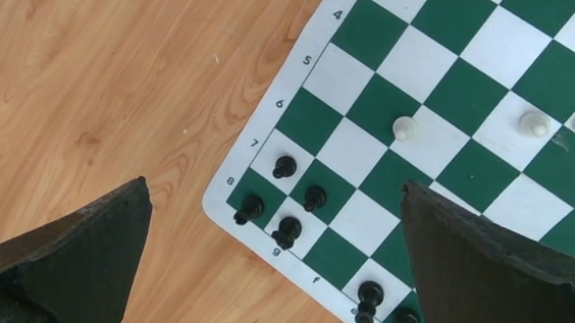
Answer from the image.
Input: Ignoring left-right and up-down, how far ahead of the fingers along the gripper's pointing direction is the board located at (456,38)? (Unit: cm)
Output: 14.2
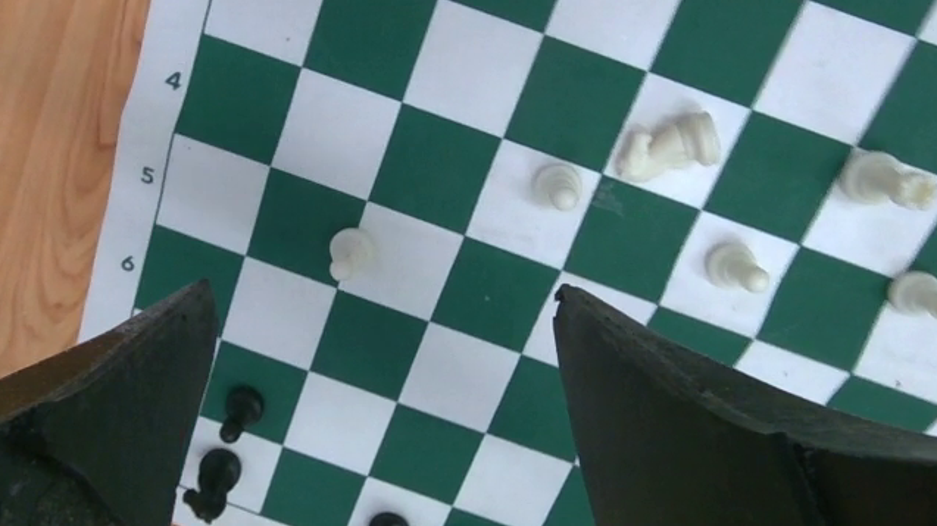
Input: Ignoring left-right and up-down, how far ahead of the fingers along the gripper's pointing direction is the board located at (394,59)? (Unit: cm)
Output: 10.1
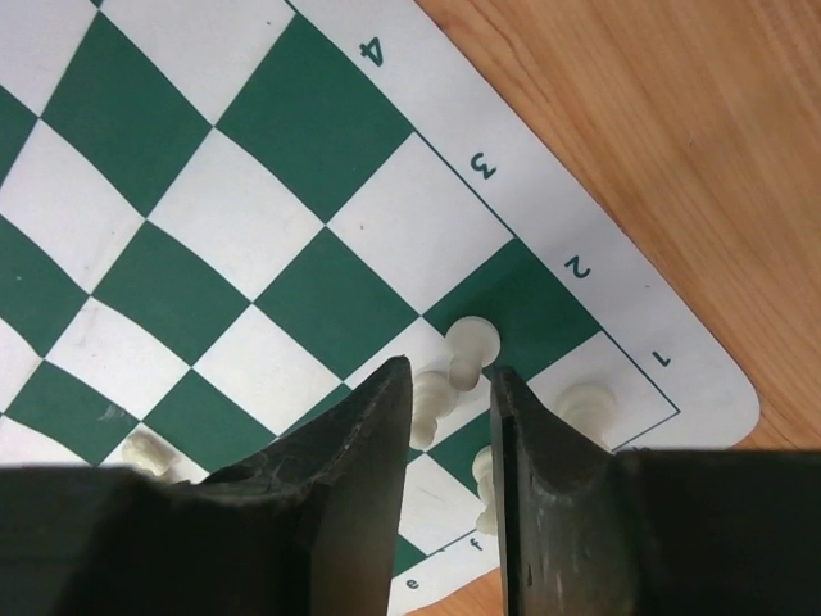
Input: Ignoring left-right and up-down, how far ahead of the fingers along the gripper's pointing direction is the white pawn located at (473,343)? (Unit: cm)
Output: 1.1
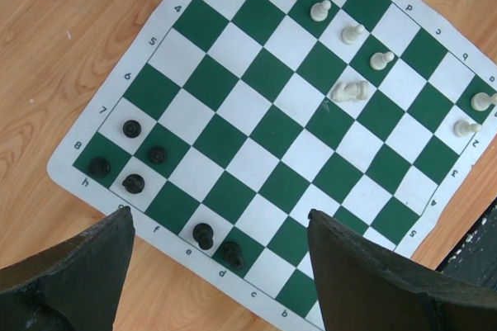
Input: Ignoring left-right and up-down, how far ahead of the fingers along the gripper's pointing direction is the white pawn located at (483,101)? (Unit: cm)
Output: 19.4
